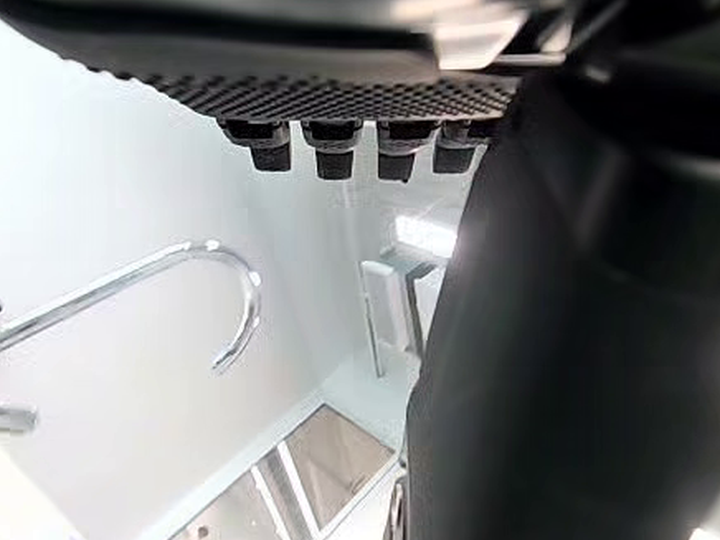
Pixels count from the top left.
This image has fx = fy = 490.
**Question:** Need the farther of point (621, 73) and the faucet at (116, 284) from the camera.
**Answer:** The faucet at (116, 284) is further away.

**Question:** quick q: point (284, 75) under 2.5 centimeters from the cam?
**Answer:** no

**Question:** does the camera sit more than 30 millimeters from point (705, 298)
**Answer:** yes

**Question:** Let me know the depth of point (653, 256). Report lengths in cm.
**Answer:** Maybe 4.6 centimeters.

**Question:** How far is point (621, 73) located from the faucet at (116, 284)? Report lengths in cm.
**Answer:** Straight line: 57.4 centimeters.

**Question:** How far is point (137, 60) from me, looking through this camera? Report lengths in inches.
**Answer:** That's 2.2 inches.

